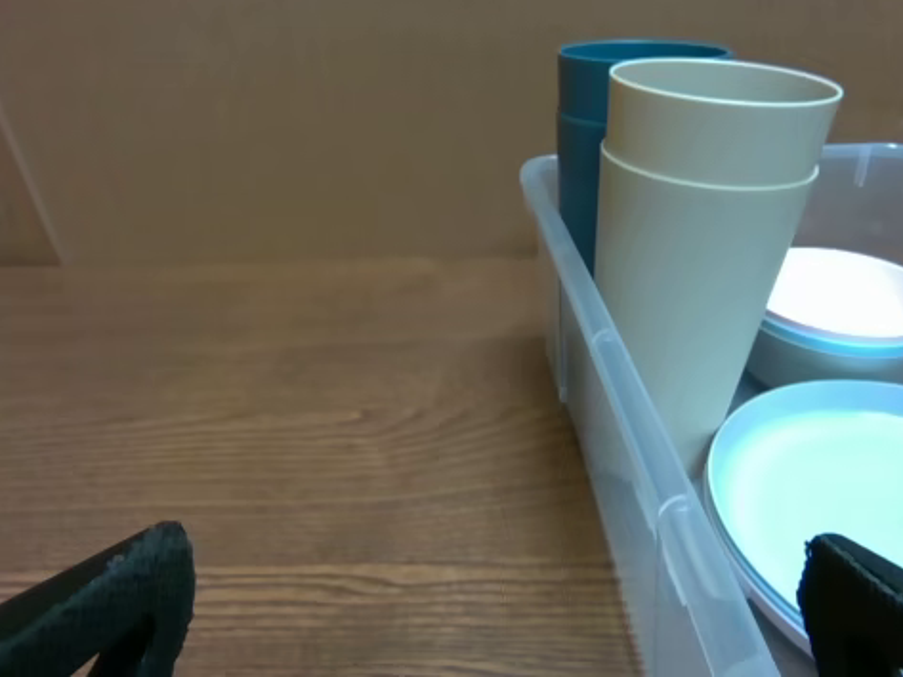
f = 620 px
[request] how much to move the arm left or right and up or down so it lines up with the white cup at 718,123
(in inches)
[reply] Right by 3.0 in, up by 1.7 in
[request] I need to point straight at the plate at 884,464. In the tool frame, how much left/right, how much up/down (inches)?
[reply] Right by 7.9 in, down by 5.1 in
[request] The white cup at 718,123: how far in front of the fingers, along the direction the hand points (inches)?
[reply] Approximately 6.2 in
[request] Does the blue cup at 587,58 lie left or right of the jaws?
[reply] Right
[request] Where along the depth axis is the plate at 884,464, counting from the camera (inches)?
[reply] Approximately 12.7 in
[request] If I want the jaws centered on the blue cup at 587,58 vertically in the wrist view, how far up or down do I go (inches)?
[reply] Up by 2.4 in
